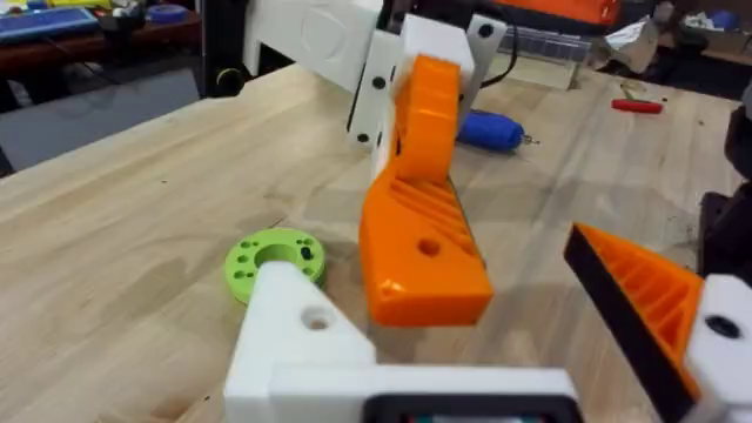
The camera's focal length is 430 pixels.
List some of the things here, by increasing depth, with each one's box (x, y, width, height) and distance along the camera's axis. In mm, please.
1. green plastic ring: [224, 228, 101, 76], 387 mm
2. blue tape roll: [458, 110, 67, 42], 572 mm
3. blue tape roll: [710, 9, 30, 22], 1520 mm

